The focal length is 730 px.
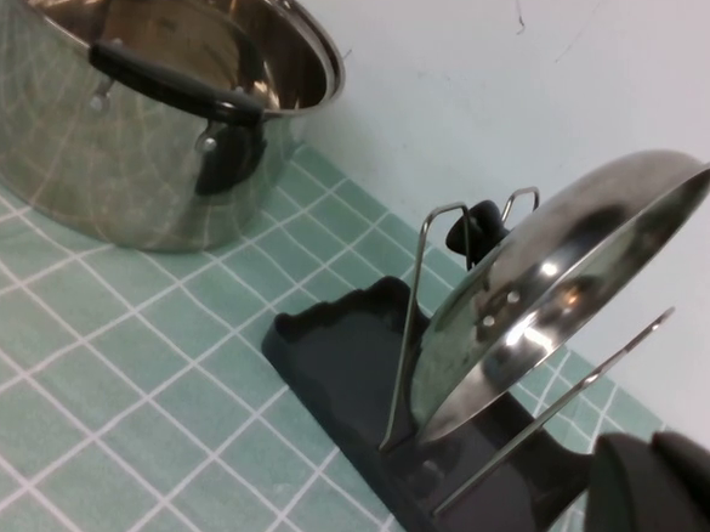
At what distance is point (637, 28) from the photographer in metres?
0.52

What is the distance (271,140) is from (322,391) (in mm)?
156

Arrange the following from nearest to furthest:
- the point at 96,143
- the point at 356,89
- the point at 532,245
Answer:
the point at 532,245 → the point at 96,143 → the point at 356,89

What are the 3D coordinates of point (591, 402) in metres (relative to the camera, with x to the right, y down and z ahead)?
(0.191, 0.110, 0.594)

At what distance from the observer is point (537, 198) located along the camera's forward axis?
0.58m

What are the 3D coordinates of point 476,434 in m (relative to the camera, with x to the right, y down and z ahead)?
(0.083, 0.115, 0.501)

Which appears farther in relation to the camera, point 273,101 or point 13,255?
point 273,101

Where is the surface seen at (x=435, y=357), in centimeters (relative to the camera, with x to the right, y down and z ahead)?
(3.8, 4.3, 34.5)

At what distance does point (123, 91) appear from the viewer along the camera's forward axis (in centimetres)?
38.4

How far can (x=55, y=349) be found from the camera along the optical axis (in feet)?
1.30

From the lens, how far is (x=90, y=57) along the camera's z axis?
35.5 centimetres

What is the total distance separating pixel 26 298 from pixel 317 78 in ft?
0.80

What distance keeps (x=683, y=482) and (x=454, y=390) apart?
24.3cm

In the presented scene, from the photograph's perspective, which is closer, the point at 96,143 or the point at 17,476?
the point at 17,476

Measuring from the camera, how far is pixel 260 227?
21.99 inches

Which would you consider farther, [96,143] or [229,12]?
[229,12]

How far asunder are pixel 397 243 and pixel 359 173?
82 millimetres

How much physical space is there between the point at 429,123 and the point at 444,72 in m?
0.04

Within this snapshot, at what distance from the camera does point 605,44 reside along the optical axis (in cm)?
53.0

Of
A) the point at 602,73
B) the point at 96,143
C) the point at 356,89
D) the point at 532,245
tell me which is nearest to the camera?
the point at 532,245

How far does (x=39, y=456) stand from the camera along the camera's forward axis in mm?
348

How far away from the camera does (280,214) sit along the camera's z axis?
58.4 centimetres

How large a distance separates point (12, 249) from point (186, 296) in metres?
0.10
